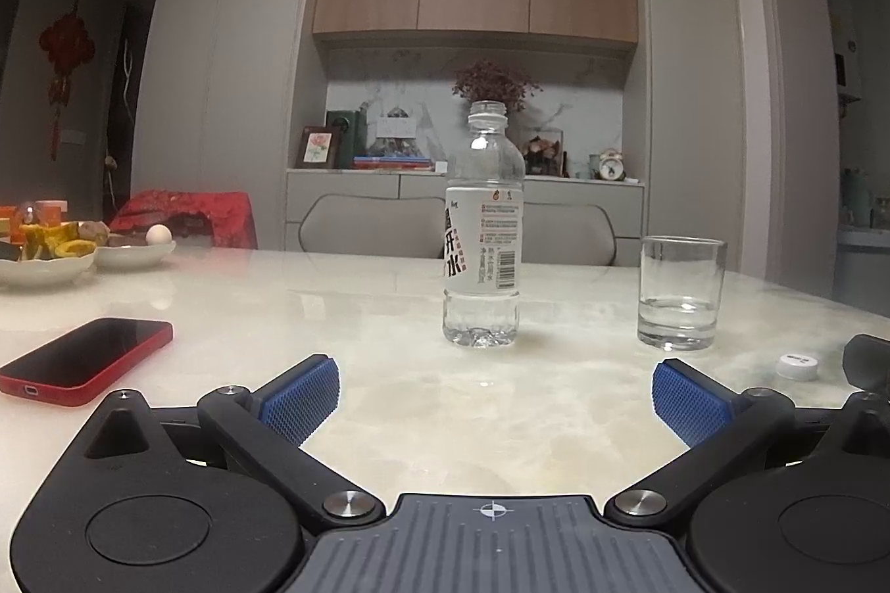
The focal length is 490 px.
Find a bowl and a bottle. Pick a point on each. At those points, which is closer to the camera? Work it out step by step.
Bowl: pixel (108, 256), depth: about 51.0 cm
Bottle: pixel (485, 185), depth: about 33.7 cm
Compare the depths: 33.7 < 51.0
Closer: bottle
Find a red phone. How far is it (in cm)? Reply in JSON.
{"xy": [123, 348], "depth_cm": 23.6}
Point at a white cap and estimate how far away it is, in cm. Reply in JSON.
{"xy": [795, 366], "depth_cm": 27.6}
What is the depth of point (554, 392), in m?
0.271
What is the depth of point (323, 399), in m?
0.124
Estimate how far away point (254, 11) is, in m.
1.576
